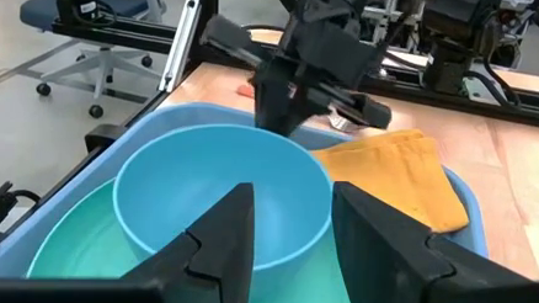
* **offset from gripper axis to the blue tray near (6, 264):** Left 193 mm, then down 139 mm.
* **tool tip to the blue tray near (6, 264) along axis:** 141 mm.
